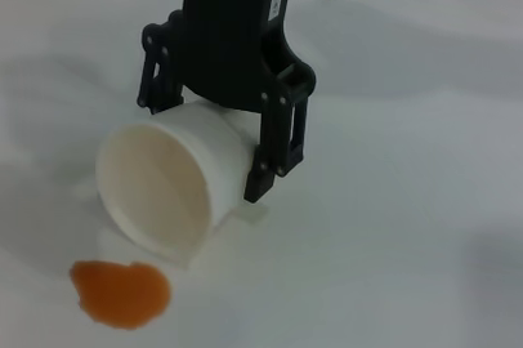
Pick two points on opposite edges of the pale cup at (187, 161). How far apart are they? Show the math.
True span ≈ 8.1 cm
Endpoints: (119, 229), (229, 120)
Apparent span = √((229 - 119)² + (229 - 120)²) = 155 px
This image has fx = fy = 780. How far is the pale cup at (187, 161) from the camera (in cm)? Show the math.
Depth = focal length · true span / apparent span = 780 · 8.1 / 155 = 40.8 cm
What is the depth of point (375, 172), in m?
0.472
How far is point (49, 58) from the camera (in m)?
0.519
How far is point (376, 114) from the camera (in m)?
0.515
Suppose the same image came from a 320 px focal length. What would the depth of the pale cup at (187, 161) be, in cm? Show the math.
Depth = focal length · true span / apparent span = 320 · 8.1 / 155 = 16.7 cm
